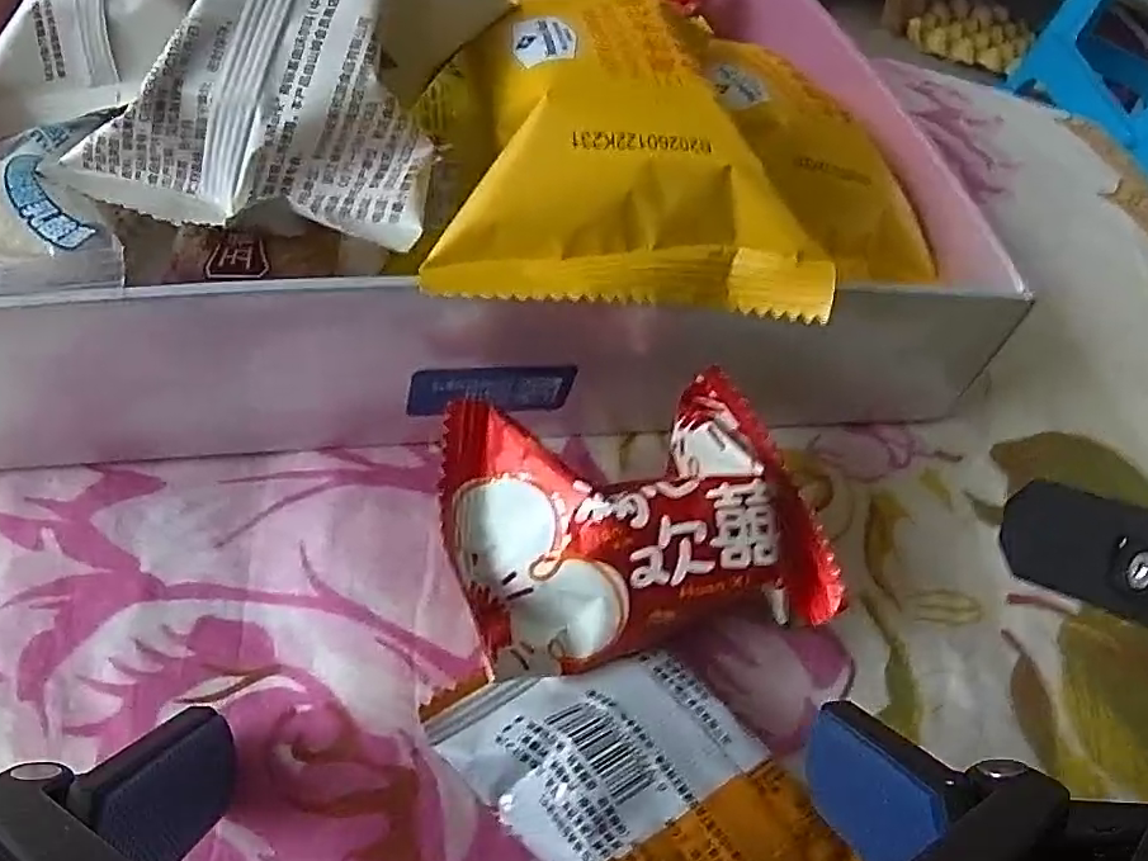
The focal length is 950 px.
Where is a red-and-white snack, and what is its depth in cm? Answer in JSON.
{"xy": [579, 573], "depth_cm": 15.3}
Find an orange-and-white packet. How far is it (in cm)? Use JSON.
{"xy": [622, 774], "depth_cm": 14.4}
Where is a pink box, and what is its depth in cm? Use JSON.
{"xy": [283, 362], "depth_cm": 15.9}
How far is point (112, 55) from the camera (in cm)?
18.4
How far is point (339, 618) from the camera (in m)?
0.167
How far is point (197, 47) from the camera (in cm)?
15.0
